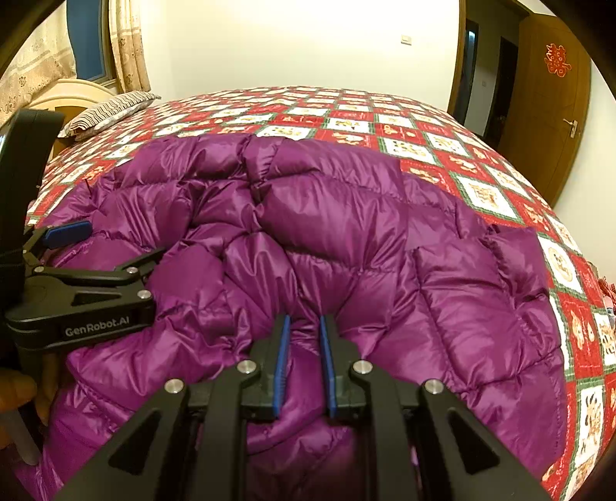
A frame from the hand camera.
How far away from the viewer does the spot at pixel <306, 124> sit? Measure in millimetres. 382
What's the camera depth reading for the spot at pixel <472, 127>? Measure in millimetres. 2752
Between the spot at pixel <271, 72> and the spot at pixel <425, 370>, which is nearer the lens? spot at pixel <425, 370>
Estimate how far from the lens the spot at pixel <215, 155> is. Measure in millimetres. 164
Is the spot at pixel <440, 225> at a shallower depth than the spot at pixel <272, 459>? nope
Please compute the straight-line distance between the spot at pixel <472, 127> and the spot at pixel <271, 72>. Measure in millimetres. 3241
